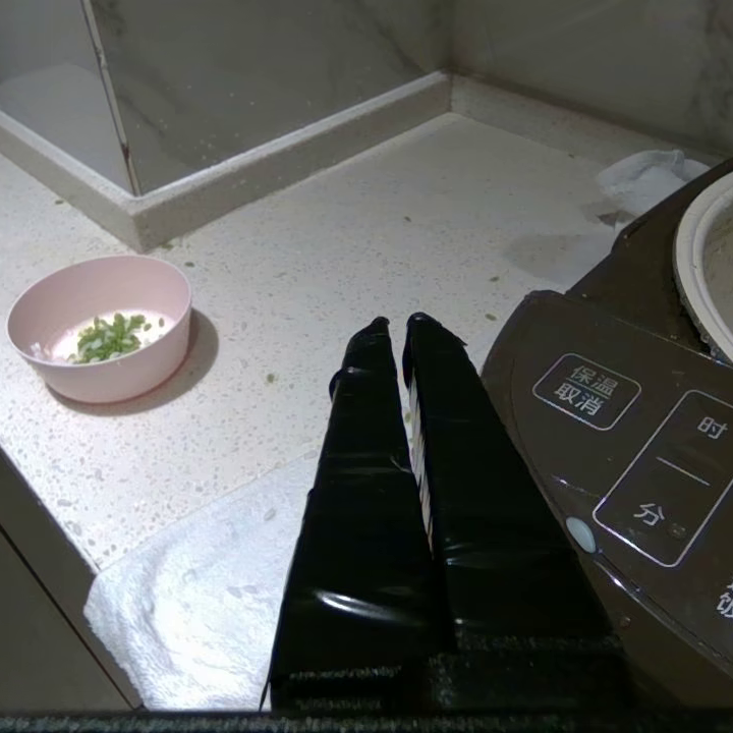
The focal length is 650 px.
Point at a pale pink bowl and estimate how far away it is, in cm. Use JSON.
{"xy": [103, 286], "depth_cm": 48.1}
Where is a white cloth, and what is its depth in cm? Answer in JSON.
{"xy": [184, 602], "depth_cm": 32.8}
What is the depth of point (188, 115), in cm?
53.7
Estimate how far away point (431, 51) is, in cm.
71.3
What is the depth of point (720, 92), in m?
0.559
